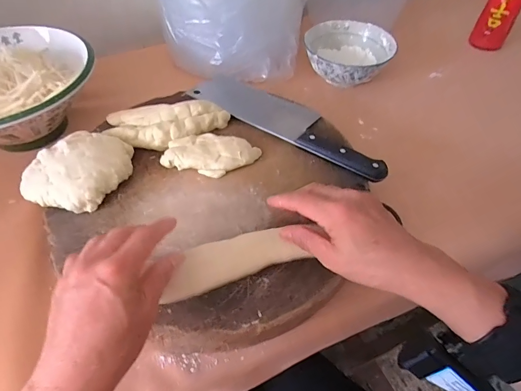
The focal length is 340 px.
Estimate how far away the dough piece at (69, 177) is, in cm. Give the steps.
Opposite edges: (22, 172), (132, 172)
Real size ≈ 12.2 cm
Size in pixels = 132 - 22 = 110 px
Distance from the camera = focal length * real size / size in pixels = 340 * 12.2 / 110 = 37.7 cm
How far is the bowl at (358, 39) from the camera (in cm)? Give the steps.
Opposite edges: (305, 47), (397, 47)
Real size ≈ 16.0 cm
Size in pixels = 397 - 305 = 92 px
Distance from the camera = focal length * real size / size in pixels = 340 * 16.0 / 92 = 59.1 cm
